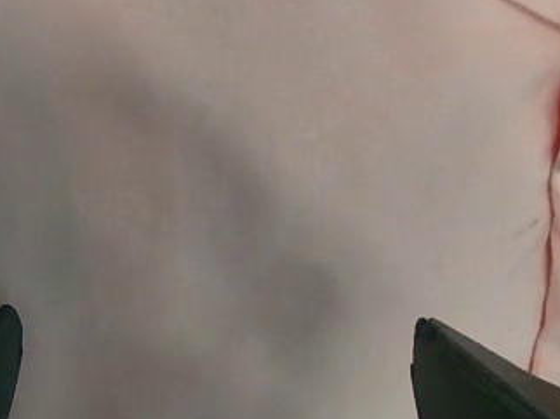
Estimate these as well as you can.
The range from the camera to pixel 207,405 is 0.194 m.
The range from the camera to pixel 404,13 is 0.179 m.
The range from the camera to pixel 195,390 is 0.190 m.
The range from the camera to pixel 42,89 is 0.146 m.
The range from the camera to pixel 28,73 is 0.144 m.
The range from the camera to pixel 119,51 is 0.151 m.
